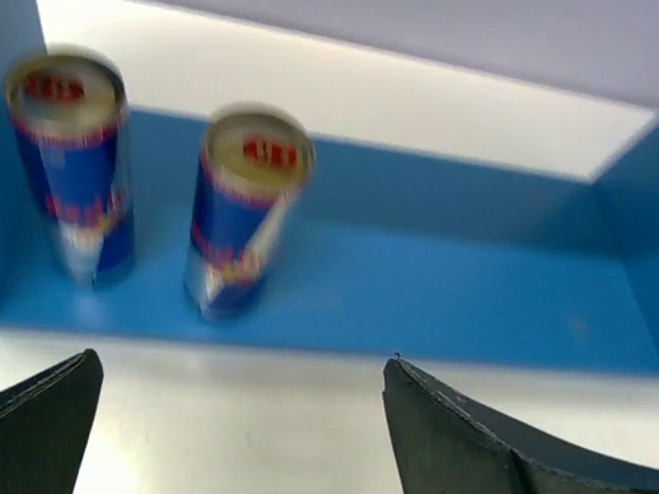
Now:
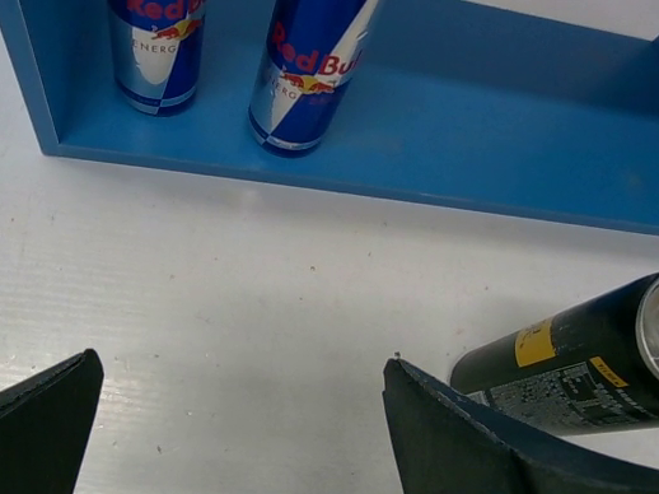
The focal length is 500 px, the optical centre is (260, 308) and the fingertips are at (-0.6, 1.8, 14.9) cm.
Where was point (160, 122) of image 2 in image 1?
[99, 292]
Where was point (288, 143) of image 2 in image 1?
[224, 310]
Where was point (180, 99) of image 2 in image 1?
[117, 270]
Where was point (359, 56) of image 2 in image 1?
[276, 245]
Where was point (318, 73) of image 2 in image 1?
[237, 266]
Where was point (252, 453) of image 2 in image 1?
out of view
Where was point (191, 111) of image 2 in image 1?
[131, 278]
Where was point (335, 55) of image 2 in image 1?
[250, 249]
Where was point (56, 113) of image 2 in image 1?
out of view
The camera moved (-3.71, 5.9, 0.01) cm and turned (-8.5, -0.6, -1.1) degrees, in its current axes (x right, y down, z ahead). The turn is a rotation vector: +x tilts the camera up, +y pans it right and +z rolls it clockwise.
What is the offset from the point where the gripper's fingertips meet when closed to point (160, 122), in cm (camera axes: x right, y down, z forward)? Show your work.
In image 1: (99, 292)
Lens distortion: small
Without the rotation = (99, 292) rotated by (8.5, 0.6, 1.1) degrees = (103, 214)
Parallax in y = 214 − 122 = 92 px
Pixels from centre = 214 − 308 = -94 px
Depth = (focal length × move down − pixels from centre × move ahead) ÷ parallax = (500 × 5.9 − (-94) × 0.01) ÷ 92 = (2950 − (-0.94)) ÷ 92 = 2950.94 ÷ 92 = 32.1 cm
Right of the camera = (x − centre x) × depth ÷ focal length = (160 − 260) × 32.1 ÷ 500 = -6.4 cm
Down from the camera = (y − centre y) × depth ÷ focal length = (122 − 308) × 32.1 ÷ 500 = -11.9 cm
From the fingertips = (right, down, depth) − fingertips = (-6.4, -11.9, 32.1) − (-0.6, 1.8, 14.9) = (-5.8, -13.7, 17.2) cm
If I closed now, would that point be between the fingertips? no
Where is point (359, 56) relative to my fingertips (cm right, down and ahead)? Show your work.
In image 1: (276, 245)
Lens distortion: small
Without the rotation = (276, 245) rotated by (8.5, 0.6, 1.1) degrees = (284, 168)
Parallax in y = 168 − 56 = 112 px
Pixels from centre = 168 − 308 = -140 px
Depth = (focal length × move down − pixels from centre × move ahead) ÷ parallax = (500 × 5.9 − (-140) × 0.01) ÷ 112 = (2950 − (-1.4)) ÷ 112 = 2951.4 ÷ 112 = 26.4 cm
Right of the camera ≈ 5.3 cm
Down from the camera ≈ -13.5 cm
From the fingertips = (right, down, depth) − fingertips = (5.3, -13.5, 26.4) − (-0.6, 1.8, 14.9) = (5.9, -15.3, 11.5) cm
If I closed now, would that point be between the fingertips? no
